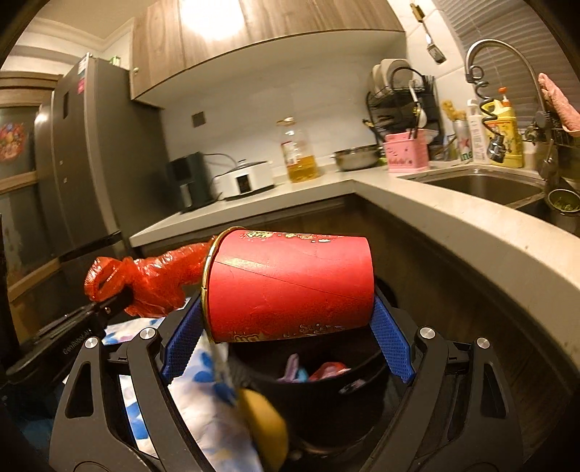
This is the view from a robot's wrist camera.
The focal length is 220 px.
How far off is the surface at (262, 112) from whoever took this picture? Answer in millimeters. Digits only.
1185
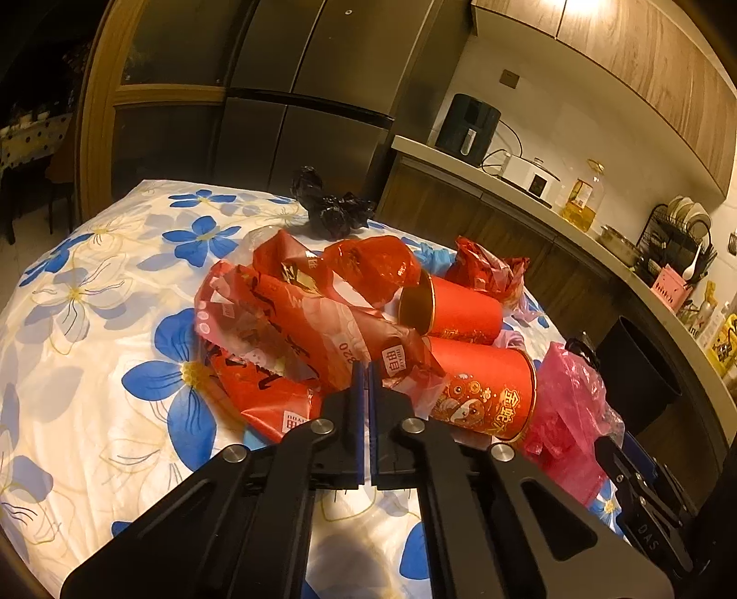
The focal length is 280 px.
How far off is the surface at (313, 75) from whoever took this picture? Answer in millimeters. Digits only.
695
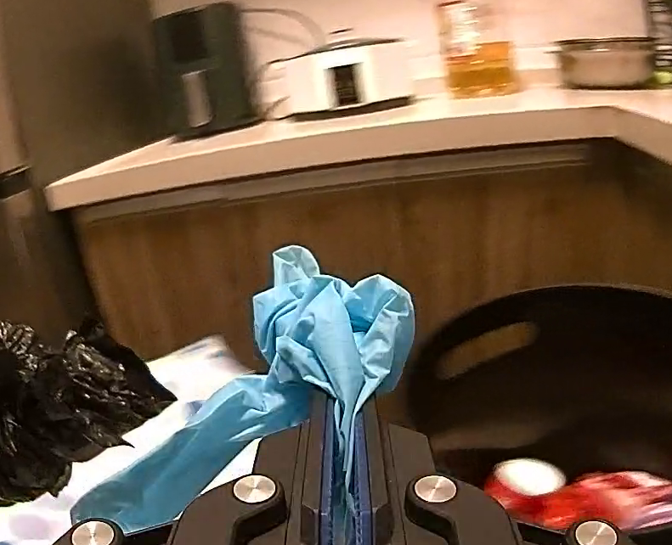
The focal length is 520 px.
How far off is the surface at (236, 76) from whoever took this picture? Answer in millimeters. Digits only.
1096
